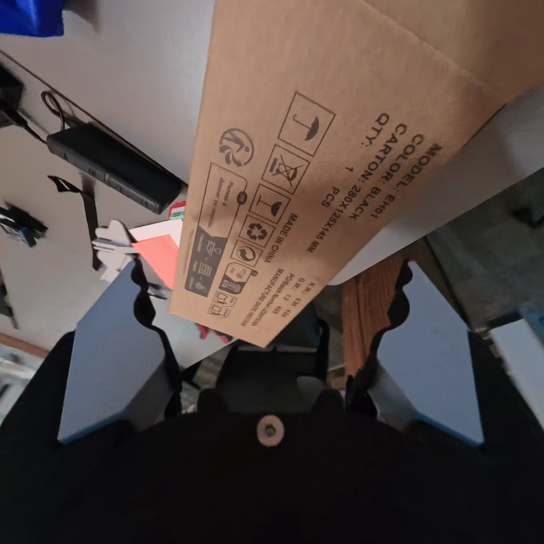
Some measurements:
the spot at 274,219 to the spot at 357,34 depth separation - 6.5 centimeters
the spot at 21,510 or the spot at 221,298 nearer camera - the spot at 21,510
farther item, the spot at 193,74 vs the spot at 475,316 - the spot at 475,316
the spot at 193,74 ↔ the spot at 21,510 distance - 30.4 centimeters
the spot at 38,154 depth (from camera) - 32.5 centimeters
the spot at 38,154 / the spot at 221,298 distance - 35.4 centimeters
